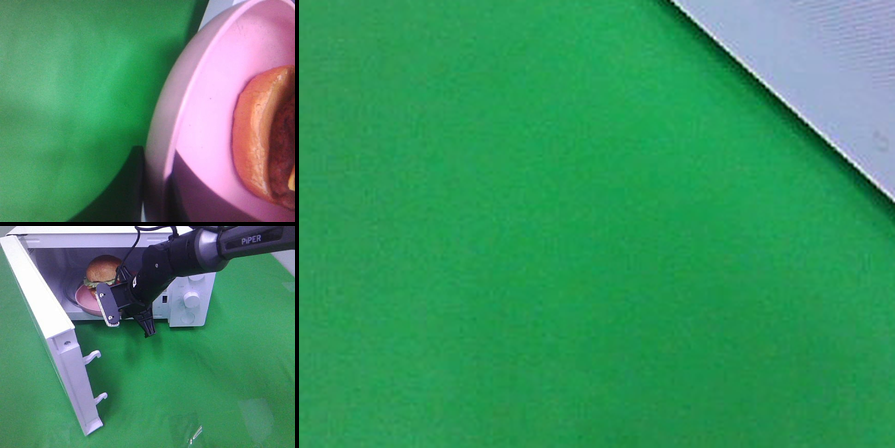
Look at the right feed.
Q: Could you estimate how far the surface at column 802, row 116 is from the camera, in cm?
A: 53.3
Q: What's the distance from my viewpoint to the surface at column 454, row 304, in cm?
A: 47.7
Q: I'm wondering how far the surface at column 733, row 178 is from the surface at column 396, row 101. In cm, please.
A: 15.3
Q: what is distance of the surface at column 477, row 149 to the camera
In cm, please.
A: 53.2
